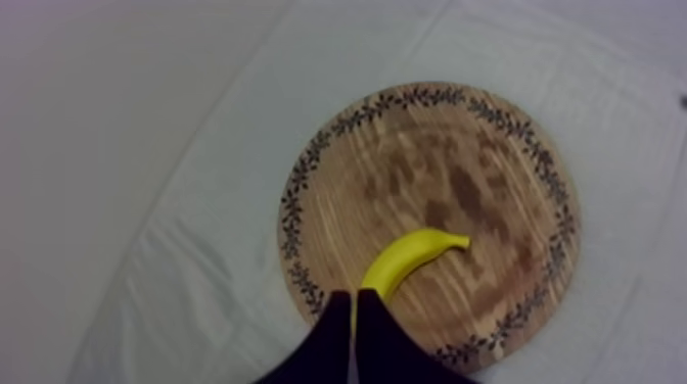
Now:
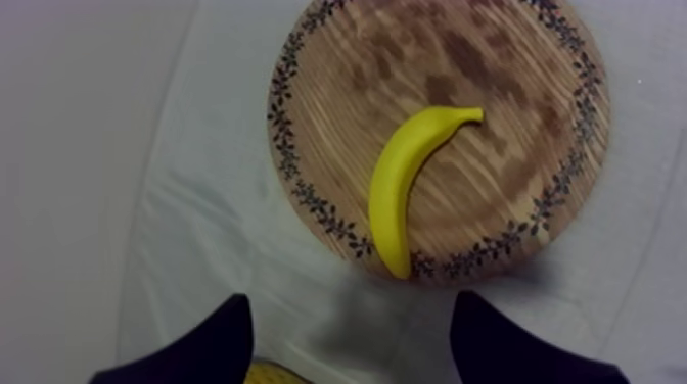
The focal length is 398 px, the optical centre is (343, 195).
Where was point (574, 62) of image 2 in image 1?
[555, 212]
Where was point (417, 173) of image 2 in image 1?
[403, 280]
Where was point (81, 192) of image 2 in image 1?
[89, 211]
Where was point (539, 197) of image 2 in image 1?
[501, 319]
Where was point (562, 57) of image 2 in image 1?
[547, 206]
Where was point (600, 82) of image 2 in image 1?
[574, 232]
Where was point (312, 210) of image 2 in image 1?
[302, 291]
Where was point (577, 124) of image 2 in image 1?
[546, 264]
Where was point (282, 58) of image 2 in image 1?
[307, 151]
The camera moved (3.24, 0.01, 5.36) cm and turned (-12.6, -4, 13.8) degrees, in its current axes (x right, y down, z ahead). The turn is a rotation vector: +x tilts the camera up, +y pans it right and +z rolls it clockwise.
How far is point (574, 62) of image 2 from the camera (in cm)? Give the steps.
In image 1: (555, 212)
Lens distortion: too large to triangulate
Estimated depth: about 29.3 cm
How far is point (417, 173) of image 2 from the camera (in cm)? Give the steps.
In image 1: (403, 280)
Lens distortion: small
Corrected for the turn = (403, 280) rotated by (12.6, 4, -13.8) degrees = (438, 173)
Shift in x = 438 - 417 = 21 px
Pixels from centre = 438 - 343 = 95 px
Depth = (focal length * move right - pixels from centre * move ahead) / shift = (398 * 3.24 - 95 * 5.36) / 21 = (1289.52 - 509.2) / 21 = 780.32 / 21 = 37.2 cm
